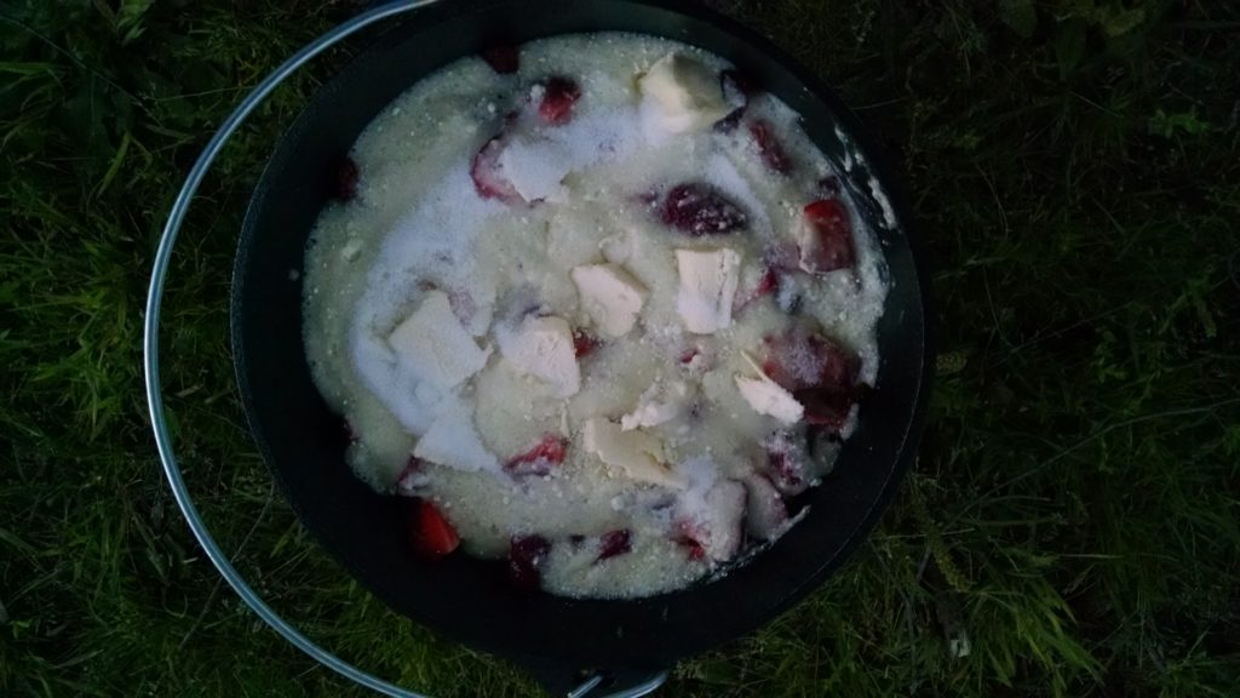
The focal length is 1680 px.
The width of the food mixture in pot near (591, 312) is 24.5 centimeters.
